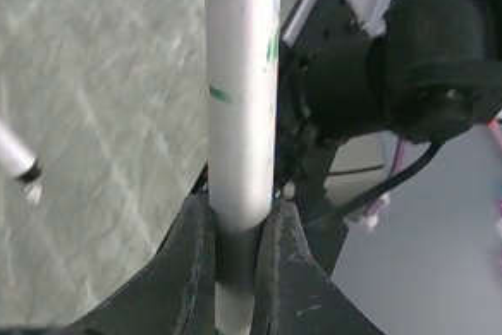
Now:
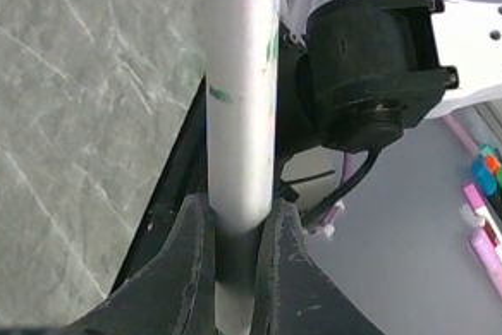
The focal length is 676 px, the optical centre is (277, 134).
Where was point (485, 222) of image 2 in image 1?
out of view
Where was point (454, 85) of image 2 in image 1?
out of view
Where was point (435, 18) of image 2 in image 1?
out of view
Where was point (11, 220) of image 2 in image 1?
[75, 158]
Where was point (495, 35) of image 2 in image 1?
out of view
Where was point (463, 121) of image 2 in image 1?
out of view
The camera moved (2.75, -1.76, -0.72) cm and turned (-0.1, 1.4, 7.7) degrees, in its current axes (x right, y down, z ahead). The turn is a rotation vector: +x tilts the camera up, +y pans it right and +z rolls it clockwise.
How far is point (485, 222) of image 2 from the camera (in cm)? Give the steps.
In image 1: out of view, so can't triangulate
Depth by eye ≈ 72.6 cm
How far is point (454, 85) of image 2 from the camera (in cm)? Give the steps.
In image 1: out of view, so can't triangulate
Depth by eye ≈ 38.1 cm
